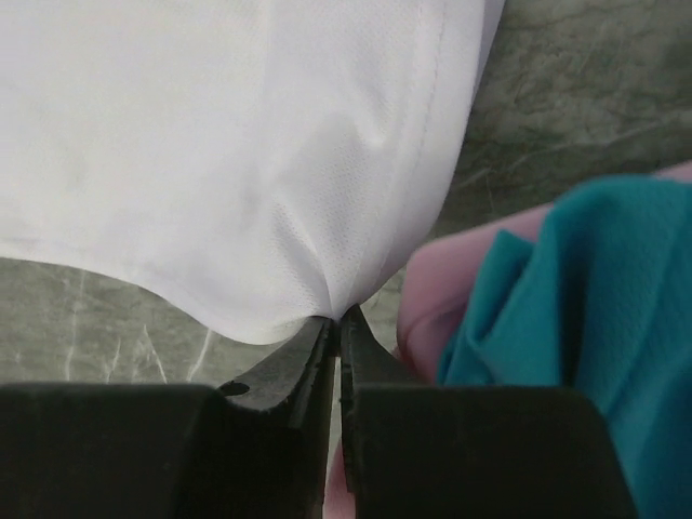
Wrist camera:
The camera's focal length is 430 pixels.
Seen from the camera, which is farther off, the spot at pixel (61,56) or the spot at pixel (163,362)?
Answer: spot at pixel (163,362)
How far is it from the spot at pixel (61,56) over to the spot at pixel (132,146), in metres? A rough figure will do. Just the number.
Answer: 0.04
Check whether the distance from the camera to the spot at pixel (213,79) exceeds 0.28 metres. (yes/no)
Answer: no
I need the depth offset of the spot at pixel (205,109) relative to the spot at pixel (370,337), please. I need it in metres. A rough figure will do. Just the number.
Answer: 0.07
If you stretched a string from the spot at pixel (229,77) straight to the spot at pixel (163,362), how long would it be, in metres? A rough figure will do. Just the number.
Answer: 0.19
I want to know how far the spot at pixel (132,146) is from the camera. I need it in metres. A rough figure will do. Just the number.
Answer: 0.19
What's the range from the camera to the spot at pixel (229,77), in metres? A rough figure will do. Just the number.
Answer: 0.17
